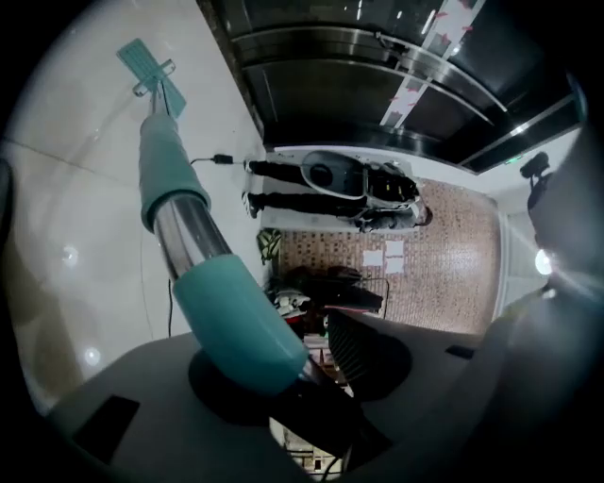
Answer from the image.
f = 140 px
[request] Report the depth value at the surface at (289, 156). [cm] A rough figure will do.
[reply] 123 cm
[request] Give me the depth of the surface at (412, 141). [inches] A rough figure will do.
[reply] 41 in
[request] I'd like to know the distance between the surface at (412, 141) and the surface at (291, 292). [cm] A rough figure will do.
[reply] 197 cm
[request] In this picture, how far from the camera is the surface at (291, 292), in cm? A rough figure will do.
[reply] 135 cm
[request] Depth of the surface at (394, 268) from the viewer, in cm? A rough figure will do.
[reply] 151 cm
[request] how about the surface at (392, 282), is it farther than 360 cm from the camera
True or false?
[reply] false
